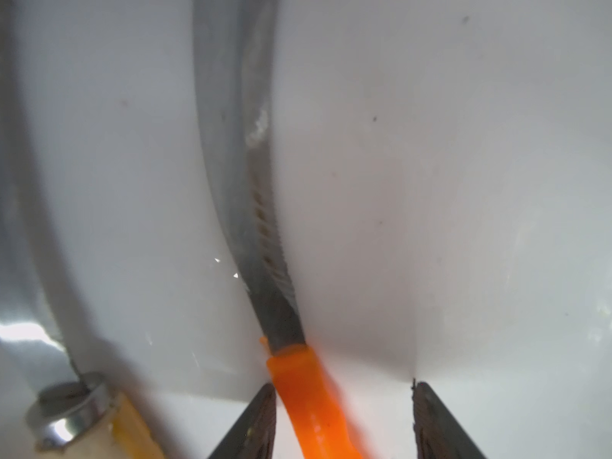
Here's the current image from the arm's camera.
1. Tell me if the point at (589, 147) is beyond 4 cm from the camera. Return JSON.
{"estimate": true}
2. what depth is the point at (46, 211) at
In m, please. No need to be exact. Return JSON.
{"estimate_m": 0.07}
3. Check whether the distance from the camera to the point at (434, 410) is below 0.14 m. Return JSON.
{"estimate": true}
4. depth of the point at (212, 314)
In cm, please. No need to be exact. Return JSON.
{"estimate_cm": 8}
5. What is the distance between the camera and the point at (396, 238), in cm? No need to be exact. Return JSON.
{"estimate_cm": 8}
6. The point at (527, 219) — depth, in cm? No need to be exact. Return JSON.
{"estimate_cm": 7}
